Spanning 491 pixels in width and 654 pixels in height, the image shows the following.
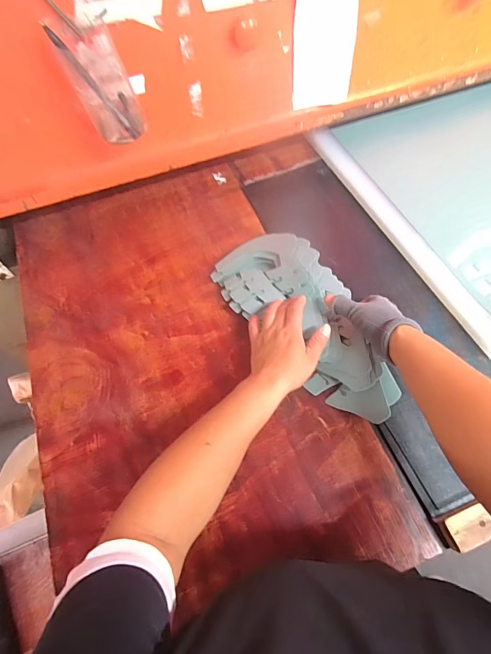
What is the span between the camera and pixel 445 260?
52.4cm

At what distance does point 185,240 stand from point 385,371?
384 millimetres

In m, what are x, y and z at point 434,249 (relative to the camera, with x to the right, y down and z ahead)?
(0.289, -0.119, 0.537)

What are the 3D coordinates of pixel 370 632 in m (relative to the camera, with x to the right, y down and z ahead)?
(0.075, 0.184, 0.211)

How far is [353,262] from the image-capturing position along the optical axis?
0.546 metres

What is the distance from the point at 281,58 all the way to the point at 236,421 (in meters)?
0.514

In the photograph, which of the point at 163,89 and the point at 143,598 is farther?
the point at 163,89

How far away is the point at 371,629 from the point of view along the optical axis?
0.213 metres

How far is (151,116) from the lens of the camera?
0.512 m

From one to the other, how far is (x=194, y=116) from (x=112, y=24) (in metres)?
0.149

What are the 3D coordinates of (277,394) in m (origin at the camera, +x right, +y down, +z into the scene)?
(0.037, 0.077, 0.404)

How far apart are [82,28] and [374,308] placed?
0.470 meters

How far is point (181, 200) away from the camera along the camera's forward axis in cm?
64.7

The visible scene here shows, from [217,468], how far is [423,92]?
0.711 metres

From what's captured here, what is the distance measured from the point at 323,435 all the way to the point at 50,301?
459 millimetres

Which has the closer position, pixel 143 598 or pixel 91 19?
pixel 143 598

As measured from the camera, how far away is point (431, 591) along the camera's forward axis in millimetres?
247

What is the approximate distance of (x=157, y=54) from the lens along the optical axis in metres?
0.455

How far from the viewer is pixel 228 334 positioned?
1.700 feet

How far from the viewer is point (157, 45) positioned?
17.61 inches

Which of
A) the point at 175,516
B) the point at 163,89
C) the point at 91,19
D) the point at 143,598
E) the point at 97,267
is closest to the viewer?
the point at 143,598

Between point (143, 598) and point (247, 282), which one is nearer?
point (143, 598)

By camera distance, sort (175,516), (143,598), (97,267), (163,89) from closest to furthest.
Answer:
(143,598) → (175,516) → (163,89) → (97,267)
